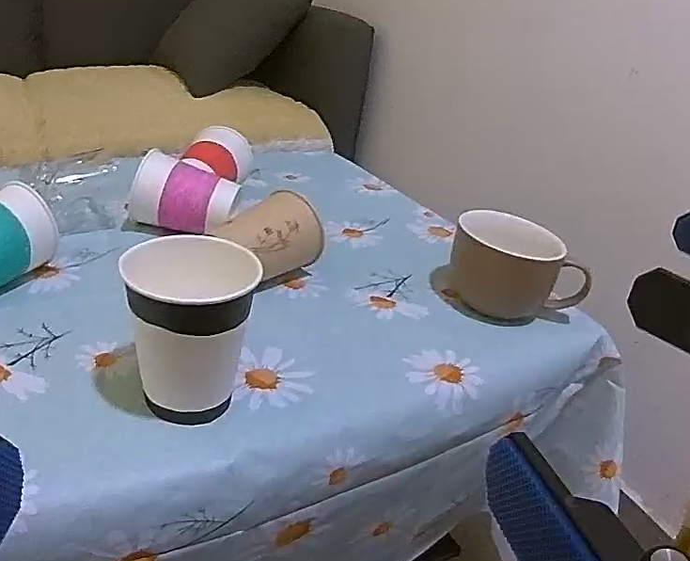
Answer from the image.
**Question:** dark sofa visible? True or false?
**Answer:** true

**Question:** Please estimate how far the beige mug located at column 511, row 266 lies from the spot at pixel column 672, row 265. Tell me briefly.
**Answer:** ~42.9 cm

